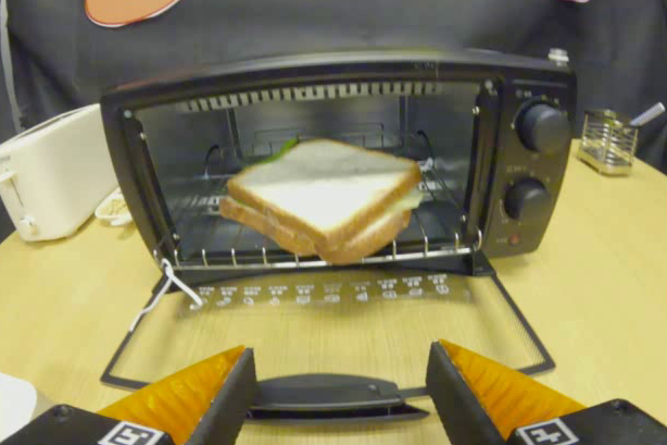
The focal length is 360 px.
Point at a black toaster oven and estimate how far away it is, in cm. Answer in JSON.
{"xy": [527, 164], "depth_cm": 22.8}
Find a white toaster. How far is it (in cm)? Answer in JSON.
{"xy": [50, 176], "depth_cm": 32.9}
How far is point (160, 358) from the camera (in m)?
0.221
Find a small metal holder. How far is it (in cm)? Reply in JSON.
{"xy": [607, 139], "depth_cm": 43.2}
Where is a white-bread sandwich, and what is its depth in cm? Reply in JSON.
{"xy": [322, 196], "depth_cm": 22.7}
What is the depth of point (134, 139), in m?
0.209
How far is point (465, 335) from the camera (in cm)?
22.4
